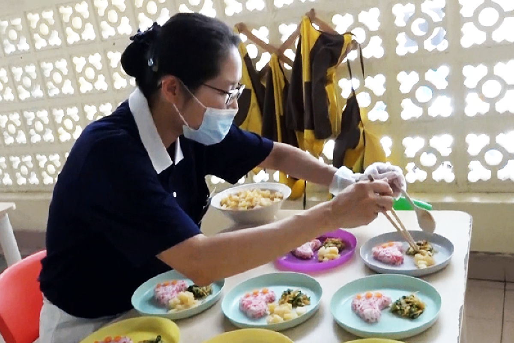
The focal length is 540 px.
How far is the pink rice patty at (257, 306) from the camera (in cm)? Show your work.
Endpoints: (239, 300), (275, 300)
Physical size ≈ 7.9 cm
Size in pixels = 275 − 239 = 36 px
Depth = focal length × physical size ÷ size in pixels = 540 × 7.9 ÷ 36 = 118.5 cm
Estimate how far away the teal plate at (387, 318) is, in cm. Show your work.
Endpoints: (330, 302), (441, 307)
Physical size ≈ 23.2 cm
Size in pixels = √((441 − 330)² + (307 − 302)²) = 111 px
Depth = focal length × physical size ÷ size in pixels = 540 × 23.2 ÷ 111 = 112.9 cm
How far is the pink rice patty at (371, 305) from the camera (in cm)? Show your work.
Endpoints: (380, 292), (360, 318)
Physical size ≈ 6.8 cm
Size in pixels = √((380 − 360)² + (318 − 292)²) = 33 px
Depth = focal length × physical size ÷ size in pixels = 540 × 6.8 ÷ 33 = 111.3 cm
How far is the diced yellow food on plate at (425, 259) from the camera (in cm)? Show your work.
Endpoints: (414, 262), (432, 256)
Physical size ≈ 4.7 cm
Size in pixels = √((432 − 414)² + (262 − 256)²) = 19 px
Depth = focal length × physical size ÷ size in pixels = 540 × 4.7 ÷ 19 = 133.6 cm
